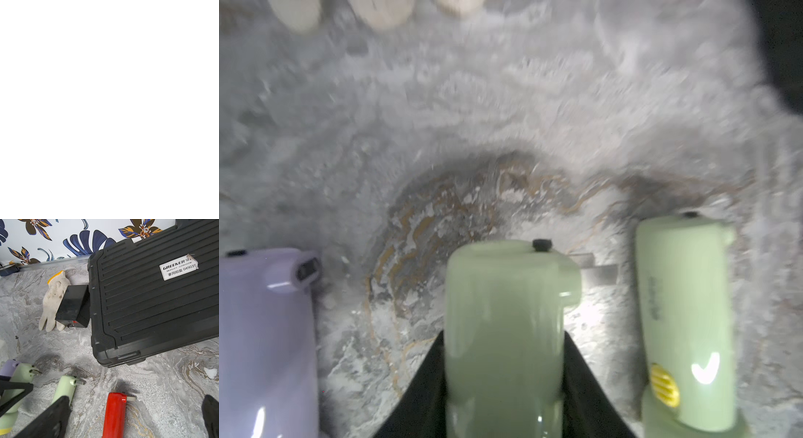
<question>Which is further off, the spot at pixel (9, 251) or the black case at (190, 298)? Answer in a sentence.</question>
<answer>I'd go with the spot at pixel (9, 251).</answer>
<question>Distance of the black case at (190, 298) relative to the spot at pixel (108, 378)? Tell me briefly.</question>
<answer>approx 22.8 cm</answer>
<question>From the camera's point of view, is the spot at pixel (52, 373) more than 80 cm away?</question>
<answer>nope</answer>
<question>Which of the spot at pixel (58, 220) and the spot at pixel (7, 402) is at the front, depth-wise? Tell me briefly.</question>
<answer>the spot at pixel (7, 402)</answer>
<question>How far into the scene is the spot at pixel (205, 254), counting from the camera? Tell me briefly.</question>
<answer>Roughly 22.2 cm from the viewpoint.</answer>
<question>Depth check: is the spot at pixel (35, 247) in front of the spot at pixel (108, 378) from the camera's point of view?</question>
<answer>nope</answer>
